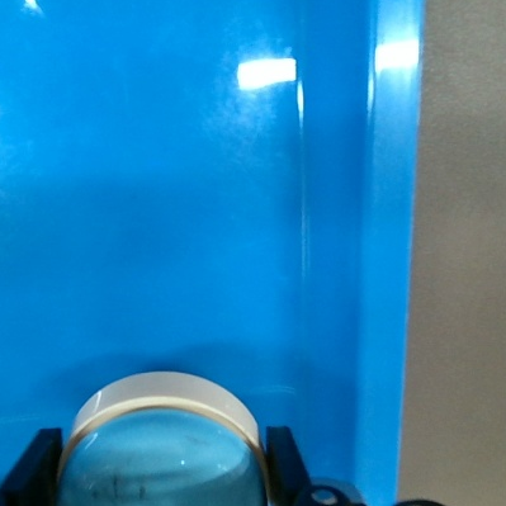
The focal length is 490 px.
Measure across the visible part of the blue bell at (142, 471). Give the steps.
True size ≈ 5.7 cm
Endpoints: (58, 471), (268, 471)
Apparent size = 268 - 58 = 210 px
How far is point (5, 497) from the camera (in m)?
0.117
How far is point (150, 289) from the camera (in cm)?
16.9
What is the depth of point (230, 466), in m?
0.124
